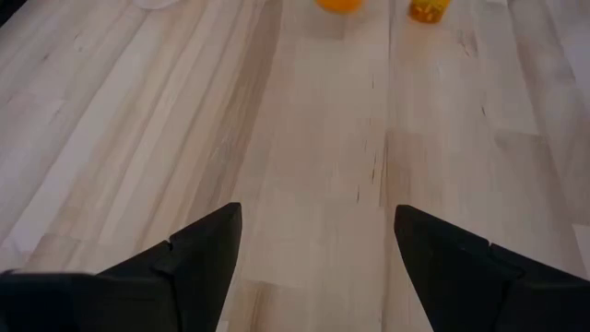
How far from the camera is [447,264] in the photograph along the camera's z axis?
7.7 cm

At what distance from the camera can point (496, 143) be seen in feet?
0.83

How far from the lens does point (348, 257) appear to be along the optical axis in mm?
205

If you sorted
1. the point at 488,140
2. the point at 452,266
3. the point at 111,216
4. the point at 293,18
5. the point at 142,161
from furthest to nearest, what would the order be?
the point at 293,18
the point at 488,140
the point at 142,161
the point at 111,216
the point at 452,266

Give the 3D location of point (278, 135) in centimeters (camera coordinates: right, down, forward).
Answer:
(-1.5, -2.8, 25.0)

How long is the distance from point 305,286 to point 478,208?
14.4cm

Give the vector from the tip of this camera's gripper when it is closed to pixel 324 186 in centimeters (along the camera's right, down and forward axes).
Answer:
(1.0, -0.5, 12.0)

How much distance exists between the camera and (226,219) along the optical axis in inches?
3.51

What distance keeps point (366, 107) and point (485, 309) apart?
0.727 feet

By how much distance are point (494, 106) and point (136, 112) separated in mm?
320

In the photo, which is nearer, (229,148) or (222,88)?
(229,148)

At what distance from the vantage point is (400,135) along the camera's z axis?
255mm

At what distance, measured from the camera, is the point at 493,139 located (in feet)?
0.84

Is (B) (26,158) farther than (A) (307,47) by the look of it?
No

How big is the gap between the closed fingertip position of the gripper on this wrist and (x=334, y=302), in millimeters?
106

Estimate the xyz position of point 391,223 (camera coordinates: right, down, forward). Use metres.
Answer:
(0.069, 0.040, 0.217)

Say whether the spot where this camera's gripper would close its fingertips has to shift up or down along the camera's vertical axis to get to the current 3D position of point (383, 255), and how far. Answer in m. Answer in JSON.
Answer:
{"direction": "down", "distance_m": 0.041}

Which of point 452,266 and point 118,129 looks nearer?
point 452,266

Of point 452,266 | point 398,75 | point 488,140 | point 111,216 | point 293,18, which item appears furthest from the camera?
point 293,18

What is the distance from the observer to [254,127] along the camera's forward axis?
25.2cm

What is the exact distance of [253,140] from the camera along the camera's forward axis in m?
0.25

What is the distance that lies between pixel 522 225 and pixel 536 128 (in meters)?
0.10

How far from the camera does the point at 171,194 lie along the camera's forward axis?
0.725 ft

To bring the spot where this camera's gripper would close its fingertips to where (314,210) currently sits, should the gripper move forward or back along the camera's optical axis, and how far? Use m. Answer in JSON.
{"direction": "forward", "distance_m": 0.110}

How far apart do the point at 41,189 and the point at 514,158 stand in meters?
0.37

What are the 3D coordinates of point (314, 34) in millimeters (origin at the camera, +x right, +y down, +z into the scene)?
(18, -140, 310)
